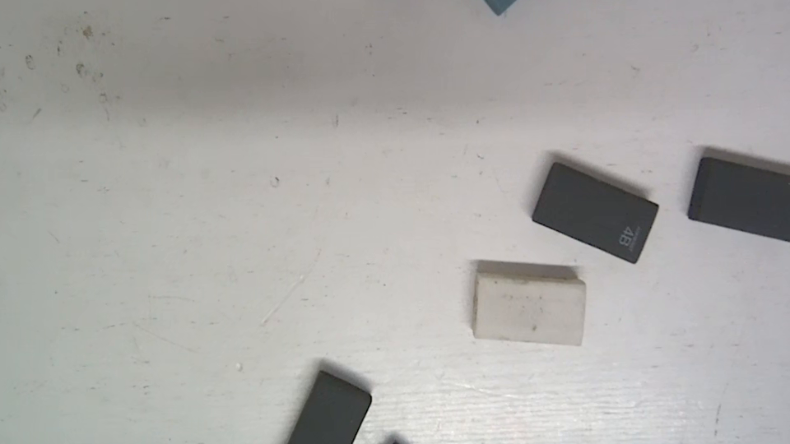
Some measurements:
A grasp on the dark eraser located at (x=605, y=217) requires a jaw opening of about 1.0 inches.
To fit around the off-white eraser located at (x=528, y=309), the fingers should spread 1.0 inches.
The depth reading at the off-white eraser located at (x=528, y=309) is 8.9 inches.
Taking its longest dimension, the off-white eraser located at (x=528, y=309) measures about 1.8 inches.
